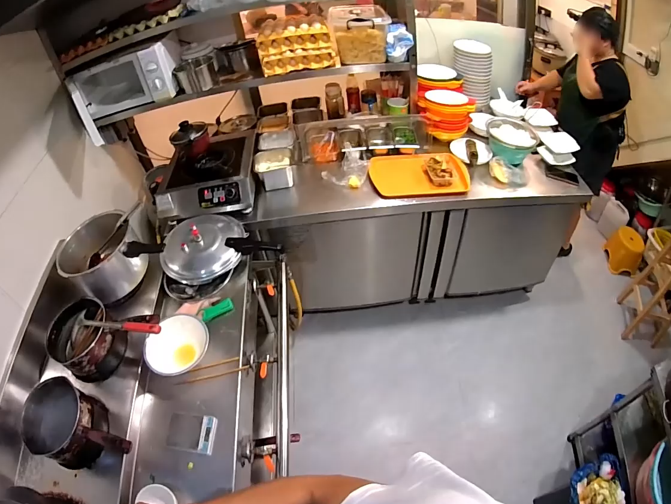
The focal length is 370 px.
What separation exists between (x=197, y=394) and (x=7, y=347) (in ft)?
2.135

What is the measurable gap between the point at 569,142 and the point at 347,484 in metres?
1.680

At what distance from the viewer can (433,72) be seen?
150.9cm

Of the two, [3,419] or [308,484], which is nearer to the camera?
[308,484]

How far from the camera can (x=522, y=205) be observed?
4.722 ft

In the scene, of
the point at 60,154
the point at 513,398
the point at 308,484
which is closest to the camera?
the point at 308,484

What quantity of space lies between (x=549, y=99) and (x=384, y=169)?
8.164ft

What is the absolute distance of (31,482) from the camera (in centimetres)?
64.1

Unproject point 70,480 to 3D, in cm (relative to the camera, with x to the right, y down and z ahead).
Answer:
(-69.9, 62.2, 66.3)

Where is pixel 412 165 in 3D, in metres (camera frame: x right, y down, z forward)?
(0.310, -0.340, 1.405)

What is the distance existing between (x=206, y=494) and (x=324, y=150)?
1334 millimetres

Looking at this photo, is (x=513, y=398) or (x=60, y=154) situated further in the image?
(x=513, y=398)

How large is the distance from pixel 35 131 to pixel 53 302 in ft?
2.223

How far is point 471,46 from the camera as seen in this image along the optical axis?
146.9 cm

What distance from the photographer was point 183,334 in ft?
3.099

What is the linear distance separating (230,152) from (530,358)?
5.713 feet

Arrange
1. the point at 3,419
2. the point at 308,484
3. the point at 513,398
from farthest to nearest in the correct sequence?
the point at 513,398, the point at 3,419, the point at 308,484

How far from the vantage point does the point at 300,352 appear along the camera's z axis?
6.036ft

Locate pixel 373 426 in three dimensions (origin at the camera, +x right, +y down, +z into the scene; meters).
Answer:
(0.204, 0.805, 1.586)

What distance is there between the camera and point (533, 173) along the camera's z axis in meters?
1.414

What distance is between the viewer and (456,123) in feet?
4.983

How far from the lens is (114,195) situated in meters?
1.567

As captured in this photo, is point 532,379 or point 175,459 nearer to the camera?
point 175,459
